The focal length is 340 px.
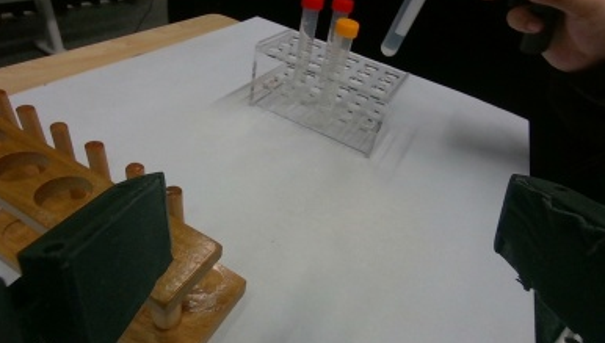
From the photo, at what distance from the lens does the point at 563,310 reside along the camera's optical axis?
0.07m

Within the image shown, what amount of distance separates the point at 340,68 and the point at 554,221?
11.90 inches

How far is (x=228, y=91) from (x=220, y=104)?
33 mm

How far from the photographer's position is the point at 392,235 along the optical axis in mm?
288

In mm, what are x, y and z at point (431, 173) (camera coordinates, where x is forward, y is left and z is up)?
(368, -140, -2)

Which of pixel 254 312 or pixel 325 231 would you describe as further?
pixel 325 231

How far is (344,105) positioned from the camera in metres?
0.35

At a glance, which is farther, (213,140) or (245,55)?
(245,55)

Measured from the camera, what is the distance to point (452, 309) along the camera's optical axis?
24.4 centimetres

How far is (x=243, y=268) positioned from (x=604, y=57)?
1.196ft

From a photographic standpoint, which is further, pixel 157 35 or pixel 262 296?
pixel 157 35

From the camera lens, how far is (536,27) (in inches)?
12.24

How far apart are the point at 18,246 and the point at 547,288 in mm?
260

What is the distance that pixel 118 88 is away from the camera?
37.9 cm

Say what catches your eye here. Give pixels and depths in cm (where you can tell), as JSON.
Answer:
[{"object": "wooden rack", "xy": [25, 191], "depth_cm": 15.0}, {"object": "clear rack", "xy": [329, 96]}]

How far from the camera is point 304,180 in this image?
0.32 metres

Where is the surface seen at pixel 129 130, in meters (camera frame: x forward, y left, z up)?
(0.328, 0.167, 0.039)

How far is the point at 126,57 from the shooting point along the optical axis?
18.84 inches
